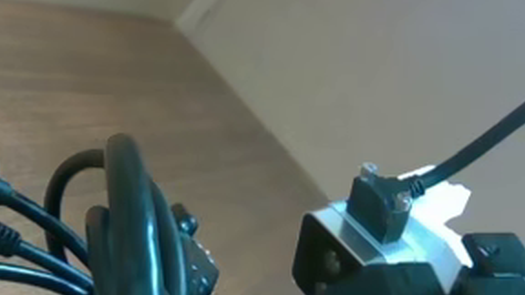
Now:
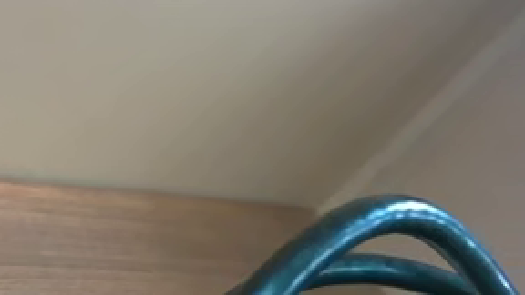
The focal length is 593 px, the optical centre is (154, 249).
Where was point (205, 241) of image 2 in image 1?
[19, 50]
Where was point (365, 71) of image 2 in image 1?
out of view
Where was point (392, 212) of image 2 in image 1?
moved
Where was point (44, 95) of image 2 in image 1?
out of view
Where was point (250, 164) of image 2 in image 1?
out of view
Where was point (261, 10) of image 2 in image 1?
out of view
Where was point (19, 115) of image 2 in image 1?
out of view
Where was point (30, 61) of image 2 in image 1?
out of view
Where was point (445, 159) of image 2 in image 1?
out of view
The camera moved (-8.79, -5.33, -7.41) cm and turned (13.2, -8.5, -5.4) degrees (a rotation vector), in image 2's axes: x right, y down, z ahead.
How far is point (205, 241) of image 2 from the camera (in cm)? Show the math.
Same point in image 1: (19, 50)
Lens distortion: small
Without the rotation = (19, 50) rotated by (-13.2, 8.5, 5.4) degrees = (125, 189)
Disparity in x = 125 − 205 = -80 px
Pixels from centre = 125 − 154 = -29 px
Depth = (focal length × move right − pixels from centre × move ahead) ÷ disparity = (593 × (-8.79) − (-29) × (-7.41)) ÷ (-80) = (-5212.47 − 214.89) ÷ (-80) = -5427.36 ÷ (-80) = 67.8 cm
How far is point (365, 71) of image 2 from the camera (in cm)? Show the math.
Same point in image 1: out of view, so can't triangulate
Depth ≈ 71.6 cm
